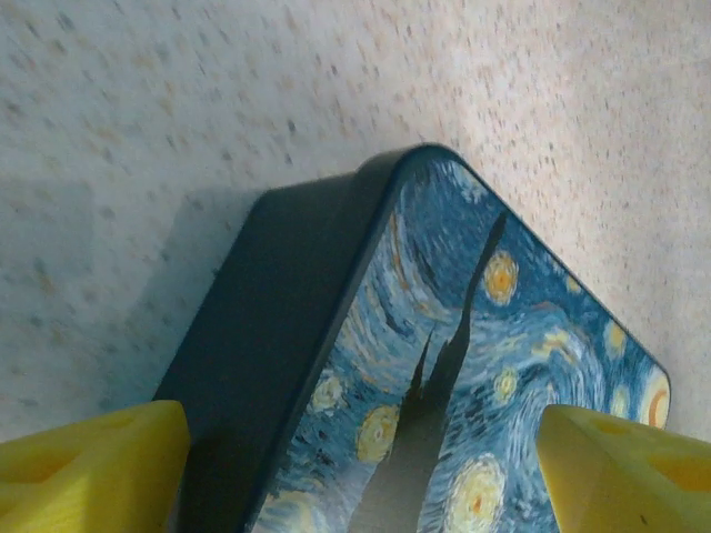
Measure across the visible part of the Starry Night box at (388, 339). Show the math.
Real span ~ 14.9 cm
Endpoints: (184, 339), (633, 339)
Span in the image = 633 - 184 = 449 px
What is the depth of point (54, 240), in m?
0.113
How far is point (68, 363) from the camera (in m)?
0.116
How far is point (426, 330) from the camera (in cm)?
9.1
